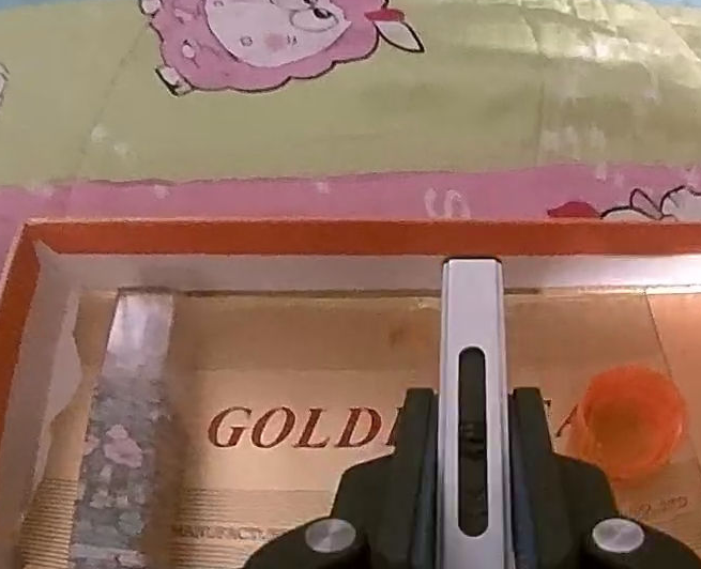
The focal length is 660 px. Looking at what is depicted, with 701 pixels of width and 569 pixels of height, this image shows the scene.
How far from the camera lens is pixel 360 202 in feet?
0.708

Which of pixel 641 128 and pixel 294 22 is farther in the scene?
pixel 294 22

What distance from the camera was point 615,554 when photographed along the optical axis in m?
0.066

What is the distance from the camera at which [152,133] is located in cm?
23.5

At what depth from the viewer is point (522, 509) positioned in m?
0.083

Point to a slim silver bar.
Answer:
[471,348]

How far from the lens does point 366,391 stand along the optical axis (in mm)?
174

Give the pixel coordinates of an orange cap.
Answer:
(631,419)

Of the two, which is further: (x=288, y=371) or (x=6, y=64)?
(x=6, y=64)

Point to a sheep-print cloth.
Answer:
(442, 48)

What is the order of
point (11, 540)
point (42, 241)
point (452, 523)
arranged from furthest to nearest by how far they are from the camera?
1. point (42, 241)
2. point (11, 540)
3. point (452, 523)

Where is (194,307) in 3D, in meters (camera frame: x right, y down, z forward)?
(-0.046, 0.007, 0.187)

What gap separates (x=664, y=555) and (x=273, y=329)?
0.437ft

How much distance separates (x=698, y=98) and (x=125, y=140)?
24.0 centimetres

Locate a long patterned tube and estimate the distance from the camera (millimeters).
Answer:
(132, 423), 147 millimeters

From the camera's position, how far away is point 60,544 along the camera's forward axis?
0.482ft

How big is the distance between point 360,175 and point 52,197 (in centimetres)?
11.1

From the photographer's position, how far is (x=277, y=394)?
0.174m

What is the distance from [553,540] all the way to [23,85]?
0.896 ft

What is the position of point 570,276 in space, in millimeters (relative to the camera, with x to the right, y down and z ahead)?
(64, -2, 184)

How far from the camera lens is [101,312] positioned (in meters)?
0.185
